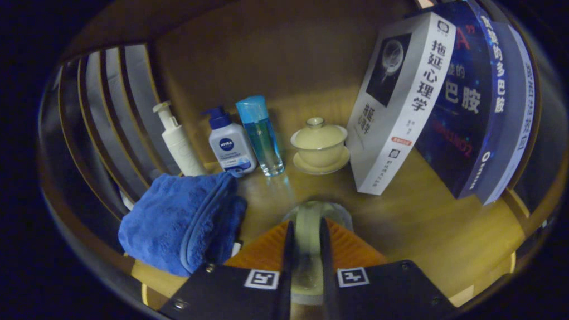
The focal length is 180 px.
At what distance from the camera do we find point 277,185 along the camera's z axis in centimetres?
26.9

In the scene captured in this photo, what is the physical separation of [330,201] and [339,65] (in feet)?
0.798

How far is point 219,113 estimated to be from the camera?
25.4 centimetres

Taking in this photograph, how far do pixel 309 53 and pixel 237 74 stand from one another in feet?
0.418

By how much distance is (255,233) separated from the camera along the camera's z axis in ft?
0.649

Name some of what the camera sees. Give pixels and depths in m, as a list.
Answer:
- countertop (437, 213): 0.144 m

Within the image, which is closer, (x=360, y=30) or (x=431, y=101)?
(x=431, y=101)

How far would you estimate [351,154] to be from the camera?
25.8 cm

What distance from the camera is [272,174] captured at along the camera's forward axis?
29.1cm

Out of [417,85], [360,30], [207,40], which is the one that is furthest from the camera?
[207,40]

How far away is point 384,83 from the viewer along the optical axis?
0.179 m

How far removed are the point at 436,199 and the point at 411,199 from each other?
3.5 cm

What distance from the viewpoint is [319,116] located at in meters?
0.310

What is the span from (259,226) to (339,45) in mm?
328

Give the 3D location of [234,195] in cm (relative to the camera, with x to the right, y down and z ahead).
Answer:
(-6.7, 5.4, 23.2)

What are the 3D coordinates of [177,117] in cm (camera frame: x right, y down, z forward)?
(-22.8, -9.7, 32.7)

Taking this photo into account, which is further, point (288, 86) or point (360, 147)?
point (288, 86)

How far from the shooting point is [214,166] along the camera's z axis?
0.367 metres
